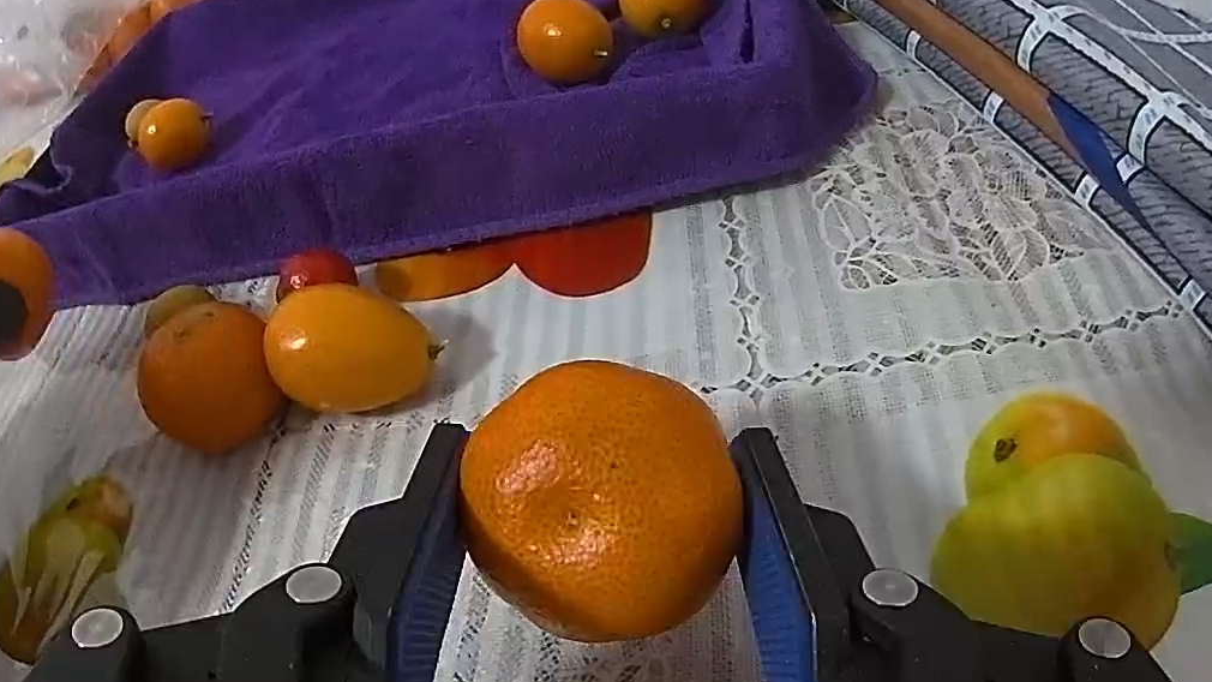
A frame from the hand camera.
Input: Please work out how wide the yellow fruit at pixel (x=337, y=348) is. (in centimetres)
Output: Roughly 3.0 centimetres.
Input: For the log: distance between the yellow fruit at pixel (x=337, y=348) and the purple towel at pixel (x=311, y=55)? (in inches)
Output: About 9.1 inches.
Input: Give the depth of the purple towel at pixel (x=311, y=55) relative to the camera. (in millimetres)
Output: Somewhere near 341 millimetres.
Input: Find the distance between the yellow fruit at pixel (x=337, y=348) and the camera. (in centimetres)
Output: Its depth is about 16.3 centimetres.
